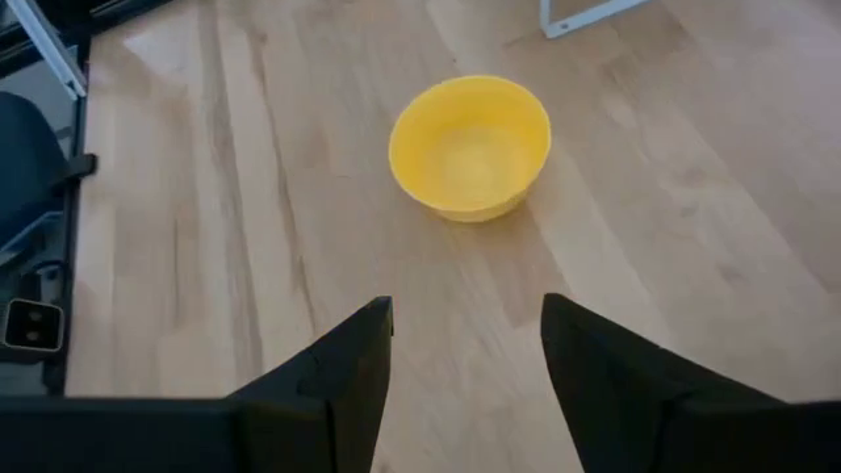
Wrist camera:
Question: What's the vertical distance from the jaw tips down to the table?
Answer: 19.8 cm

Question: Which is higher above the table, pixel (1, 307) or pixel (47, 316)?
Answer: Pixel (1, 307)

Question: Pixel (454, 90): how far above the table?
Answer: 4.2 cm

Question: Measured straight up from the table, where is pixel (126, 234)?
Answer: 0.0 cm

